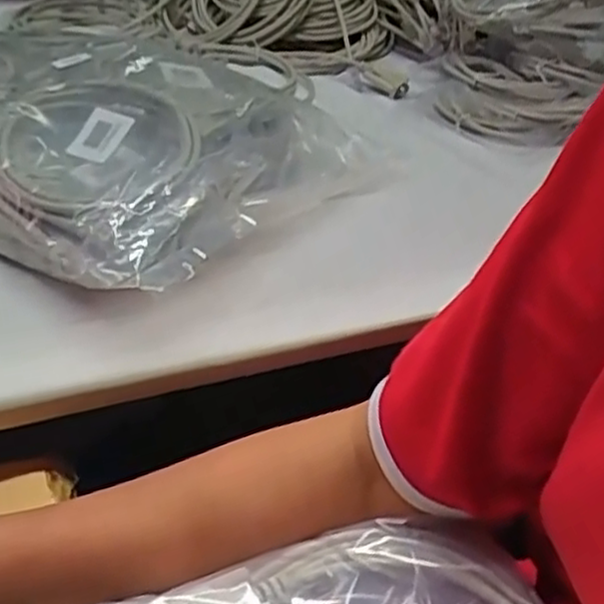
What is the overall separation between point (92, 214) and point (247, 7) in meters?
0.474

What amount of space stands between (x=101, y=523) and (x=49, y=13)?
689 millimetres

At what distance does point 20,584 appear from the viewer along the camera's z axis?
274 millimetres

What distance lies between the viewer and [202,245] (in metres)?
0.420

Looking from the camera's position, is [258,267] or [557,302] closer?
[557,302]

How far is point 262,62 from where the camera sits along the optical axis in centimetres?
76.5

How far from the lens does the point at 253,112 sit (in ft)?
1.744

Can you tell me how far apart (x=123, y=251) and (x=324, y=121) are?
0.261 m

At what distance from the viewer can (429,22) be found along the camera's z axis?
819 millimetres

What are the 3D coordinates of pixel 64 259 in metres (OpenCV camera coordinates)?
(-0.130, -0.023, 0.397)

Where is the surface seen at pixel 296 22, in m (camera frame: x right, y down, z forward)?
(-0.006, -0.296, 0.770)

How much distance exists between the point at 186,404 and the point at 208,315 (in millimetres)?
52

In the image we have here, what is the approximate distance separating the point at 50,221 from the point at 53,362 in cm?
8.0

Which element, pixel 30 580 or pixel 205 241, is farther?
pixel 205 241

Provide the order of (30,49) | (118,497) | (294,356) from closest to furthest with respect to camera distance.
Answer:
(118,497)
(294,356)
(30,49)

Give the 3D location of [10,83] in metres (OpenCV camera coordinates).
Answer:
(-0.202, -0.151, 0.498)

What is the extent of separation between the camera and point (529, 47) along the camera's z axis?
2.366 feet

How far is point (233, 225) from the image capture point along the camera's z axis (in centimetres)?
44.7

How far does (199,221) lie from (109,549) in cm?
20.0

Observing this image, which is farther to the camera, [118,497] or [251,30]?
[251,30]

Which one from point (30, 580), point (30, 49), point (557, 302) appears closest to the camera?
point (557, 302)

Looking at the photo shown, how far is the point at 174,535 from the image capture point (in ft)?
0.974

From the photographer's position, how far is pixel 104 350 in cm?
39.3
